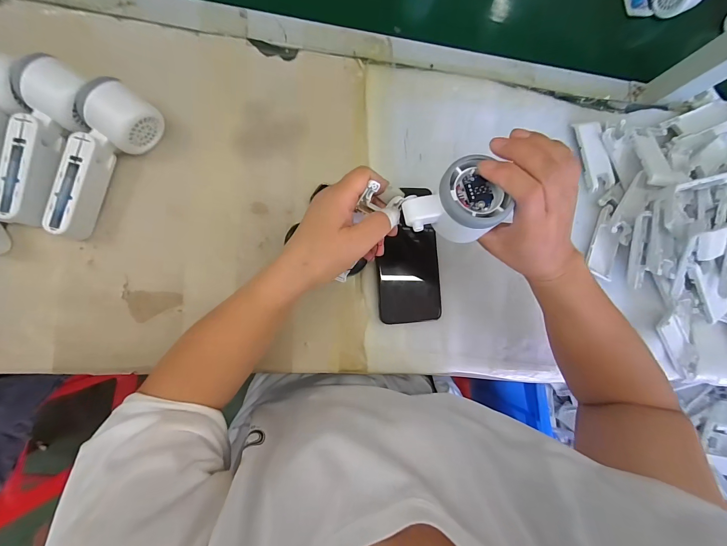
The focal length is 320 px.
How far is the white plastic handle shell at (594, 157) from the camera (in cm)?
45.6
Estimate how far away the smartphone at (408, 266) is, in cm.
39.1
